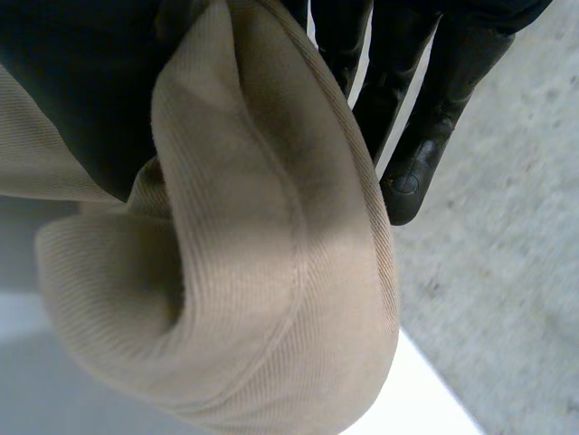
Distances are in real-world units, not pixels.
the spot at pixel column 474, row 214–the spot at pixel column 472, row 411 distance - 26.3 cm.
the spot at pixel column 510, row 178 depth value - 47.3 cm.
line length the spot at pixel column 550, row 335 to the spot at pixel column 516, row 153 - 23.6 cm.
the spot at pixel column 416, row 329 depth value - 50.8 cm.
the spot at pixel column 416, row 329 → the spot at pixel column 510, row 178 length - 24.3 cm.
depth to the spot at pixel column 474, row 214 - 48.8 cm.
the spot at pixel column 472, row 411 depth (from camera) - 46.9 cm.
the spot at pixel column 516, row 153 distance from lens - 47.3 cm.
